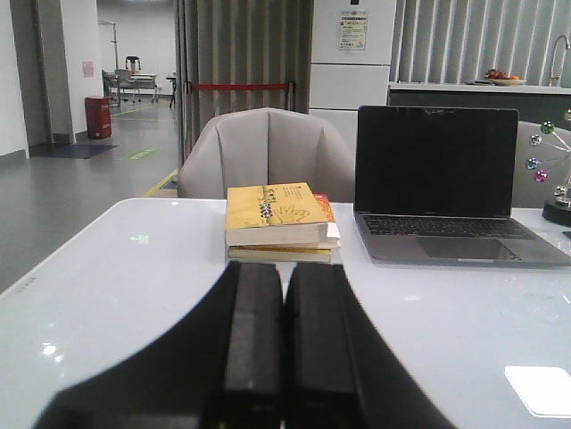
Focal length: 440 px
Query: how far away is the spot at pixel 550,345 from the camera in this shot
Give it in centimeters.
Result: 47.0 cm
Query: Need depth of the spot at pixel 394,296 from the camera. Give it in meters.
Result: 0.565 m
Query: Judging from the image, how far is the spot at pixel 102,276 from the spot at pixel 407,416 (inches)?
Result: 24.1 in
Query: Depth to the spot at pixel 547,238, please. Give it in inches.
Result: 30.8 in
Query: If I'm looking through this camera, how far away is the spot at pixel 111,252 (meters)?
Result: 0.687 m
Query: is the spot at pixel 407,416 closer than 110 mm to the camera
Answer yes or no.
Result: yes
